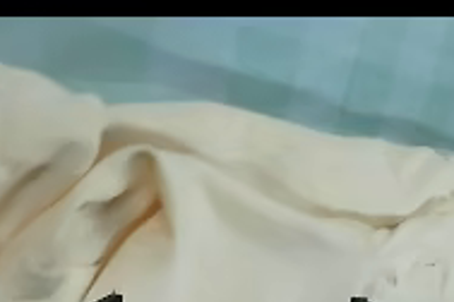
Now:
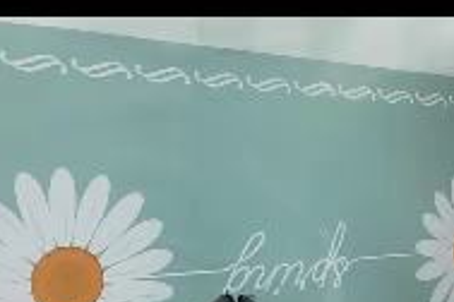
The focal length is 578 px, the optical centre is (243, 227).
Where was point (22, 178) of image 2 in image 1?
out of view
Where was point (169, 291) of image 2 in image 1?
out of view
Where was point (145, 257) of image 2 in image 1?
out of view
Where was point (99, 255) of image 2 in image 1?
out of view
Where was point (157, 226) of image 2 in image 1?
out of view
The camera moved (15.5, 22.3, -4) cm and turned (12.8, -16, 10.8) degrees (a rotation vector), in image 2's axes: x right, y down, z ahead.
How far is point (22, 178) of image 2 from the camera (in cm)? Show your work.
Match in image 1: out of view, so can't triangulate
Depth: about 29.7 cm
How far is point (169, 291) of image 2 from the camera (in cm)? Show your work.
Match in image 1: out of view, so can't triangulate
Depth: about 34.0 cm
